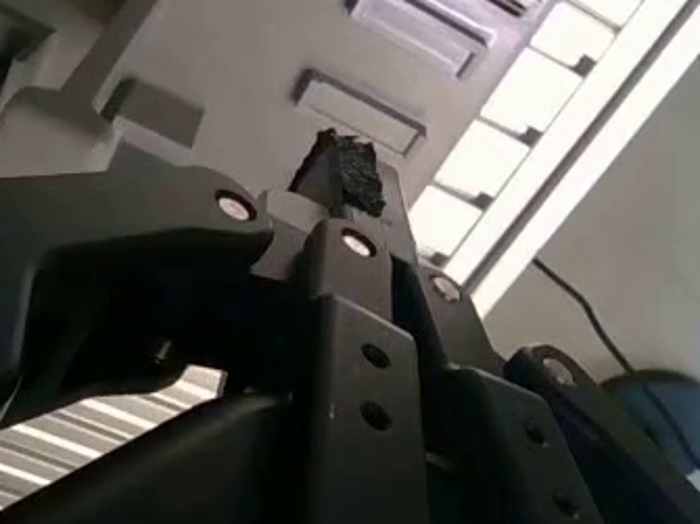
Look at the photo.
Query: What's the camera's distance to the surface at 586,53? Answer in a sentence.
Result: Looking through the camera, the surface at 586,53 is about 35.5 centimetres away.
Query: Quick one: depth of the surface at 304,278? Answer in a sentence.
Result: The surface at 304,278 has a depth from the camera of 11.0 centimetres.
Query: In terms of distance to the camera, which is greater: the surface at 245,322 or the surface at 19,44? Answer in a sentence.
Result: Depth comparison of the surface at 245,322 and the surface at 19,44: the farther is the surface at 19,44.
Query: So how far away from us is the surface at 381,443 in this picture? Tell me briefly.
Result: The camera depth at the surface at 381,443 is 8.0 centimetres.
